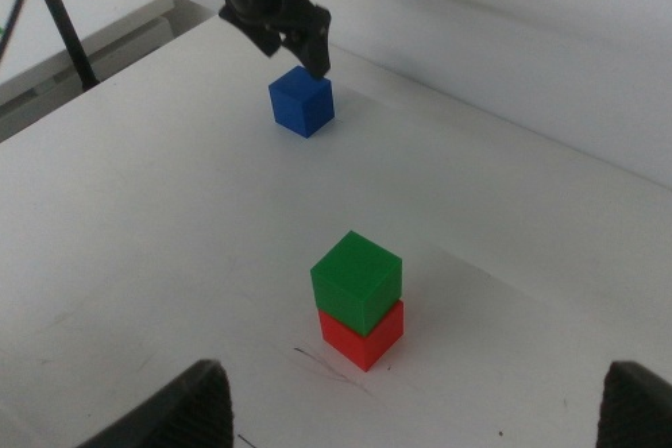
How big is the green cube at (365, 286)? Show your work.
Actual span ≈ 6.8 cm
Opposite edges: (321, 259), (393, 304)
Span in the image = √((393 - 321)² + (304 - 259)²) = 85 px
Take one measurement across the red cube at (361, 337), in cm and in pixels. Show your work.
Actual span ≈ 6.3 cm
Opposite edges: (329, 342), (403, 332)
Span in the image = √((403 - 329)² + (342 - 332)²) = 75 px
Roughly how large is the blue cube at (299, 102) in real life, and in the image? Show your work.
Actual span ≈ 7.8 cm
Opposite edges: (276, 121), (328, 80)
Span in the image = √((328 - 276)² + (121 - 80)²) = 66 px
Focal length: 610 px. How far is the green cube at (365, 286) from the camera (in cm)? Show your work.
Distance from the camera = focal length · actual span / span in the image = 610 · 6.8 / 85 = 48.8 cm
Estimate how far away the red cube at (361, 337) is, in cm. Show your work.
Distance from the camera = focal length · actual span / span in the image = 610 · 6.3 / 75 = 51.2 cm
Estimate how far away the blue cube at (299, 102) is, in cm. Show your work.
Distance from the camera = focal length · actual span / span in the image = 610 · 7.8 / 66 = 72.1 cm
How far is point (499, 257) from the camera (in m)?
0.589
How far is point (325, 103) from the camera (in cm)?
69.2
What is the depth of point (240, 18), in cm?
57.8
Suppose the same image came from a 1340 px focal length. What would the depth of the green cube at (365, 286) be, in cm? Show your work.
Distance from the camera = focal length · actual span / span in the image = 1340 · 6.8 / 85 = 107.2 cm
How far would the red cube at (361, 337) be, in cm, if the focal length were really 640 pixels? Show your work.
Distance from the camera = focal length · actual span / span in the image = 640 · 6.3 / 75 = 53.8 cm
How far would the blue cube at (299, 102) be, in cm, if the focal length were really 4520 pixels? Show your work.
Distance from the camera = focal length · actual span / span in the image = 4520 · 7.8 / 66 = 534.2 cm
